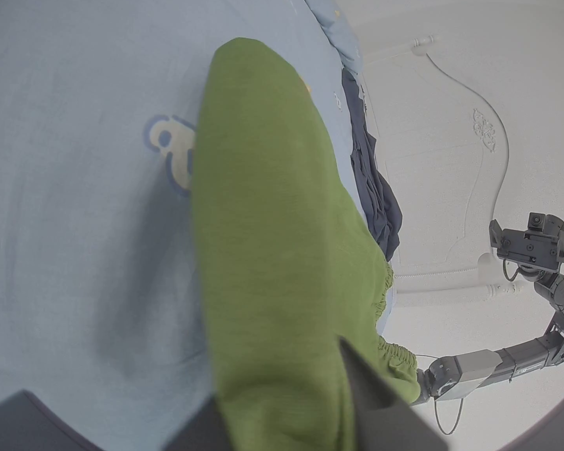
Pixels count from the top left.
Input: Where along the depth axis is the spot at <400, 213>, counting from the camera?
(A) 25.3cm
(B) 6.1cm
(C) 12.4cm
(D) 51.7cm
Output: D
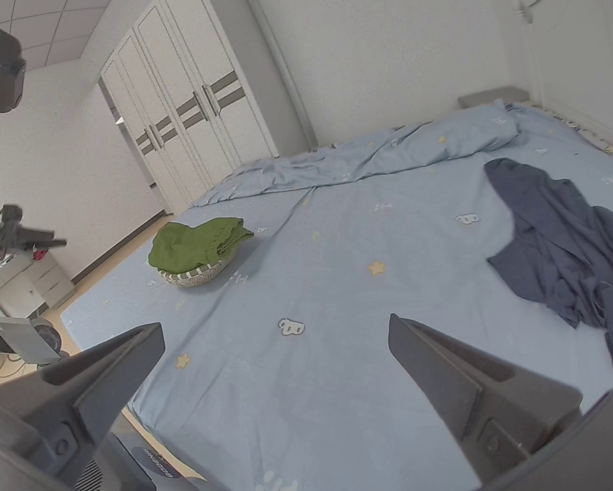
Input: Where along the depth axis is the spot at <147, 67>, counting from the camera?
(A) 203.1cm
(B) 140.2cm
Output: B
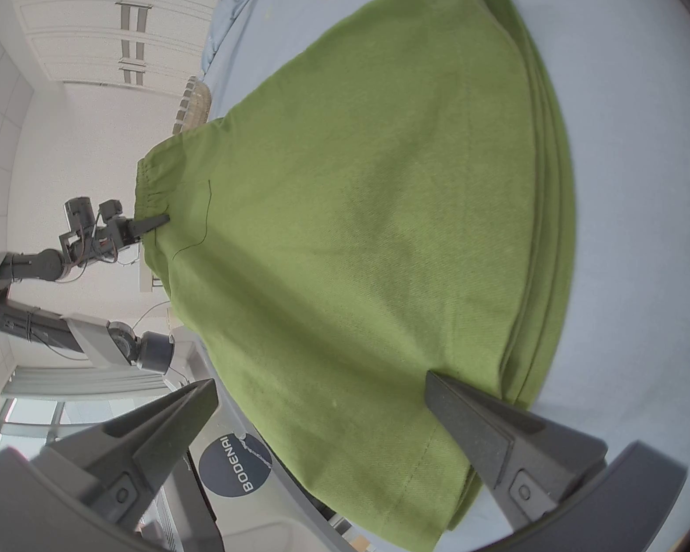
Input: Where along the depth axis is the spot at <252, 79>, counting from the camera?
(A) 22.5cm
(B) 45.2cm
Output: A
